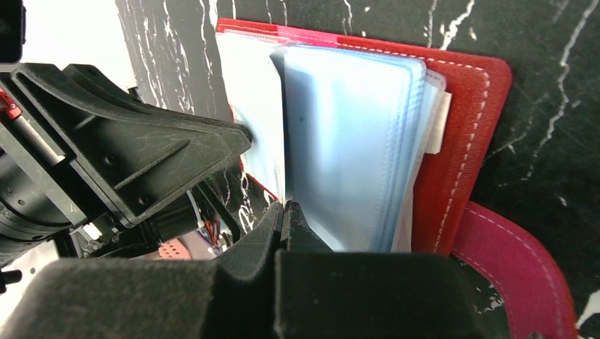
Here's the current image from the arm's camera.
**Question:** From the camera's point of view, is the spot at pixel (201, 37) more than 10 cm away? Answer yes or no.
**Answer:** yes

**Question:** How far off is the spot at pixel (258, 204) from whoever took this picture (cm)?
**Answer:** 23.7 cm

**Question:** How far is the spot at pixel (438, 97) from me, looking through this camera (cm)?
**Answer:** 8.2 cm

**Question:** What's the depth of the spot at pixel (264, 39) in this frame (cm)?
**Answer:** 14.8 cm

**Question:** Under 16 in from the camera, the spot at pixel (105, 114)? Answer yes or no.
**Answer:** yes

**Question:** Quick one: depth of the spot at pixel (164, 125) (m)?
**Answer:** 0.171 m

